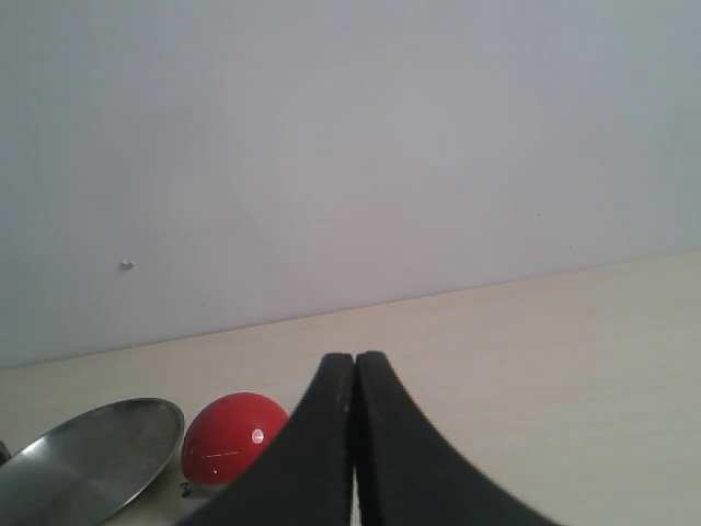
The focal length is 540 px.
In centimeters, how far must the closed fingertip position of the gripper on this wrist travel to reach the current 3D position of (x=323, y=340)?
53.2

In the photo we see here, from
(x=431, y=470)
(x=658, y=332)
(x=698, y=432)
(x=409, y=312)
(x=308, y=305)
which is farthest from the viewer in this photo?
(x=308, y=305)

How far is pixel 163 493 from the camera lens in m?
0.460

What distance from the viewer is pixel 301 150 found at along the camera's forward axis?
639mm

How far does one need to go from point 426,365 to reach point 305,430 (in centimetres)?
47.4

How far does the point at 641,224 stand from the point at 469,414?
1.155 ft

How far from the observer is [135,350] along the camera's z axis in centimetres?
75.6

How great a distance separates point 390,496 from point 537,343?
1.655 feet

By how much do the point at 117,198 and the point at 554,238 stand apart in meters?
0.543

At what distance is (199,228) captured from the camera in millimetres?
689

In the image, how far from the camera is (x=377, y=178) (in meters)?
0.646

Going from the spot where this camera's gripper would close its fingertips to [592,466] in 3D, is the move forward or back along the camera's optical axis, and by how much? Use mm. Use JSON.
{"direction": "forward", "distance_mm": 258}

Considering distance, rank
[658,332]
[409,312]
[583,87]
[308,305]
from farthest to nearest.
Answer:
[308,305]
[409,312]
[583,87]
[658,332]

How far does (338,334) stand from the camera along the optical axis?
0.646m

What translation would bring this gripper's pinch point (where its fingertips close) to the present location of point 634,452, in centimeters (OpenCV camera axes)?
(19.8, 11.3, 26.1)

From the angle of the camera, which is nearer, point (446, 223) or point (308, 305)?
point (446, 223)

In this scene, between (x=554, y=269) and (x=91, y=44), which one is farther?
(x=554, y=269)

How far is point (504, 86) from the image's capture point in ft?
1.952

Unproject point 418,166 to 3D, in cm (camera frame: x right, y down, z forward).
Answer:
(8.3, -9.1, 63.7)

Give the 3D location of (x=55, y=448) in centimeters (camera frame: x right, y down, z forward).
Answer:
(-29.6, 20.8, 55.0)

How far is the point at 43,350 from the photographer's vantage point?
2.568 feet

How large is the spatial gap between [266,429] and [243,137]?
0.352 metres

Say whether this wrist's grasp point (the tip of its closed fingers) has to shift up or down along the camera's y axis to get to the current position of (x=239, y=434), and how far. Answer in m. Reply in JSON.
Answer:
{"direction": "down", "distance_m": 0.111}

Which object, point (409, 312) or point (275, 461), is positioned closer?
point (275, 461)

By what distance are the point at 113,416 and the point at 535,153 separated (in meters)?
0.547

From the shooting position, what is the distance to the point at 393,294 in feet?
2.319

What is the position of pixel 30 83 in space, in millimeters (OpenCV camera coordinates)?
(-369, -184, 631)
